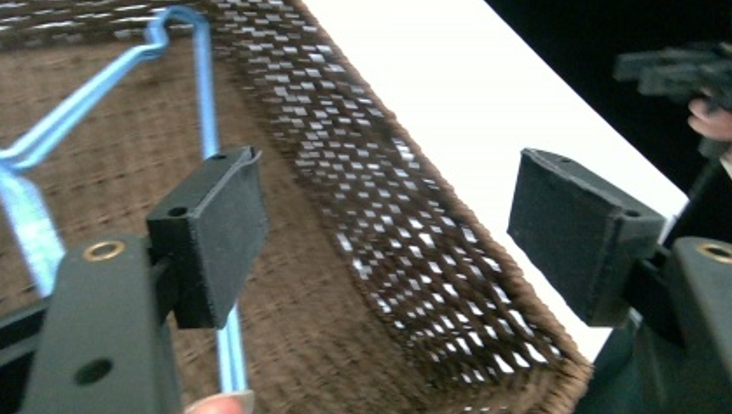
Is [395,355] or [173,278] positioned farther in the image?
[395,355]

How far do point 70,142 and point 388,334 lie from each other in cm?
24.4

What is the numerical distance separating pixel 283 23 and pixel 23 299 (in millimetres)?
212

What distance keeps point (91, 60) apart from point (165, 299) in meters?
0.30

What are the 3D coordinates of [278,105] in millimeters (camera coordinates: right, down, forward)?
(-65, -76, 284)

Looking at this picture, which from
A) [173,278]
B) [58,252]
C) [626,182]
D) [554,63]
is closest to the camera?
[173,278]

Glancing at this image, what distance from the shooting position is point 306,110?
25.8 centimetres

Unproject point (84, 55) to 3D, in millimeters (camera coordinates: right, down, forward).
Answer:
(-211, -114, 282)

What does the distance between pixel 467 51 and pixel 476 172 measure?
23.3cm

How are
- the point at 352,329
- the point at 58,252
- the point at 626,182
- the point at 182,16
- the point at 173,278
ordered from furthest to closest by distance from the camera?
the point at 626,182 → the point at 182,16 → the point at 352,329 → the point at 58,252 → the point at 173,278

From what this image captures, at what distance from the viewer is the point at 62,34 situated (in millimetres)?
282

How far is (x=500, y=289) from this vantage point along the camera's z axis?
181 mm

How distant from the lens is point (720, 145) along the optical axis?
0.41 m

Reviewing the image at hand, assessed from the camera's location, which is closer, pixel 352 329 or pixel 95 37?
pixel 352 329

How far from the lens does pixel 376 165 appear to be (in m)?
0.22

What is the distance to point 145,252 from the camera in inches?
2.79

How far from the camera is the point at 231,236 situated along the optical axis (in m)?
0.09

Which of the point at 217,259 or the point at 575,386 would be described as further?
the point at 575,386

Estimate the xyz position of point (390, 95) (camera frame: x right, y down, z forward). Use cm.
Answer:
(2.6, -12.1, 41.0)

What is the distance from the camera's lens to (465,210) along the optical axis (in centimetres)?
18.6

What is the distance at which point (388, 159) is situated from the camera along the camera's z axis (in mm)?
210

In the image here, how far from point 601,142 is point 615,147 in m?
0.03

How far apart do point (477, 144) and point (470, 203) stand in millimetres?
93
